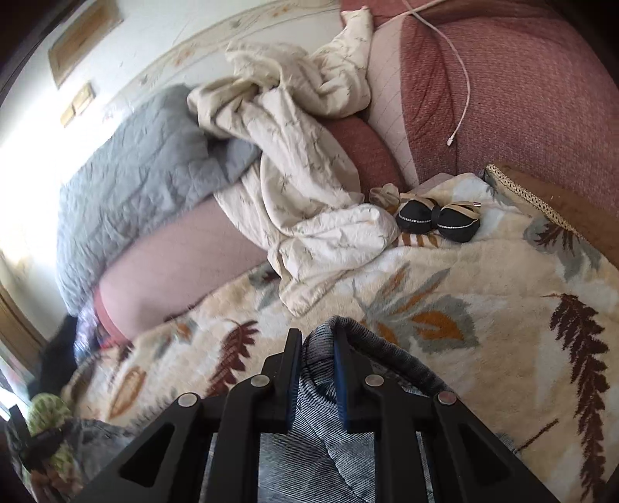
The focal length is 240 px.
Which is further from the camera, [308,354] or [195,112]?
[195,112]

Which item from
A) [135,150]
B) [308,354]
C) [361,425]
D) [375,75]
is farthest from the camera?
[375,75]

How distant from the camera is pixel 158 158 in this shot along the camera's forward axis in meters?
0.30

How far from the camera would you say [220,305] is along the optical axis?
36.8cm

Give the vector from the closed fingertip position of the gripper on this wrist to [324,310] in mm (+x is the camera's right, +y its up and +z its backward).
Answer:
(12, -9, -149)

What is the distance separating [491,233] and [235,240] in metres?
0.39

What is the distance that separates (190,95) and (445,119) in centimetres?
50.9

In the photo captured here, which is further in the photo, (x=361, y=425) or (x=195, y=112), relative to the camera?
(x=195, y=112)

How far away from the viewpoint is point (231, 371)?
0.874 ft

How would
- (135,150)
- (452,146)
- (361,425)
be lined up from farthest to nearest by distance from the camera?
(452,146) > (135,150) > (361,425)

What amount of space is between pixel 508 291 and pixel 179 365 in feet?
1.47

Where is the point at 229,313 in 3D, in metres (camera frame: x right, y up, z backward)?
(-0.132, -0.065, -0.354)

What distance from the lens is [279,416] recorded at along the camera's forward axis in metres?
0.06

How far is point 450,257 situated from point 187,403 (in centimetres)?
27.3

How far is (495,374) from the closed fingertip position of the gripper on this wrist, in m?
0.15

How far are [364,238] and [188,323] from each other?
13.03 inches

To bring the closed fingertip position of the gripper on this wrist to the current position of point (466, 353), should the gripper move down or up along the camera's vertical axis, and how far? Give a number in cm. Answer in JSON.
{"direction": "down", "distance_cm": 3.3}

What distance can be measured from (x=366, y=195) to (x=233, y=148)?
244 mm

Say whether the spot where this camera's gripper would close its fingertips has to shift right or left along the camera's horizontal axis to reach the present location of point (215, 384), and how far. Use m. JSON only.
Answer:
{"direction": "left", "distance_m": 0.126}

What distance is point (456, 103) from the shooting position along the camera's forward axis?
320mm

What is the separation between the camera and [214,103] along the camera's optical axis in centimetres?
29.8

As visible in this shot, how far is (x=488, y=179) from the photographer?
28.3 centimetres

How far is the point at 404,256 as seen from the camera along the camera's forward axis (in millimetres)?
275

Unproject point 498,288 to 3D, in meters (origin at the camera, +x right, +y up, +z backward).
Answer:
(0.184, -0.017, -0.184)

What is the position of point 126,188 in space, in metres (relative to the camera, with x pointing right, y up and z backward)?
(-0.334, 0.150, -0.308)

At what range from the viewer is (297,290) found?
0.30m
